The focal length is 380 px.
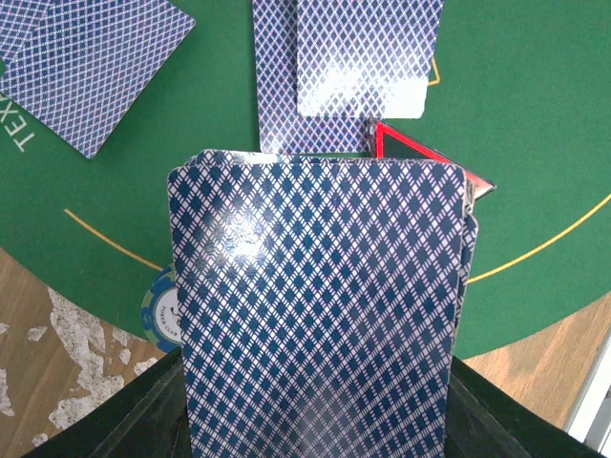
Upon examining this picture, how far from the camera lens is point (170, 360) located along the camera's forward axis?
0.079 metres

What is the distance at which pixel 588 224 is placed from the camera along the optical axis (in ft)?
0.601

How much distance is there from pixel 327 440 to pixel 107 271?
0.502ft

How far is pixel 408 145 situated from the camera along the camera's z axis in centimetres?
17.2

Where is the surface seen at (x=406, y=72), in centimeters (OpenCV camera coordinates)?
(4.9, -7.7, 17.8)

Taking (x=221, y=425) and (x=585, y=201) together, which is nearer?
(x=221, y=425)

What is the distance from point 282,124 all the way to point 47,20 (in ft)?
0.416

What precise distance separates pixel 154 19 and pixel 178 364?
17.4cm

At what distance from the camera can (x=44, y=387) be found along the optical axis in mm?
191

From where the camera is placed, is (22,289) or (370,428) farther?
(22,289)

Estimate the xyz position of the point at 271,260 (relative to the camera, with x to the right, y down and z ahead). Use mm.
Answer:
(-7, 5, 75)

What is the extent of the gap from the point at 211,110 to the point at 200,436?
15.2 centimetres

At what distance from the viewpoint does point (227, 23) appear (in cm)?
18.4

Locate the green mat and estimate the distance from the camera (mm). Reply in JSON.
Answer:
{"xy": [535, 114], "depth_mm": 182}

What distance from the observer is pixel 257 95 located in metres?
0.184

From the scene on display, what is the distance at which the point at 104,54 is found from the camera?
181 mm

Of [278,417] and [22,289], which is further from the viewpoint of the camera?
[22,289]

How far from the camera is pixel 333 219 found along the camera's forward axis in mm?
71
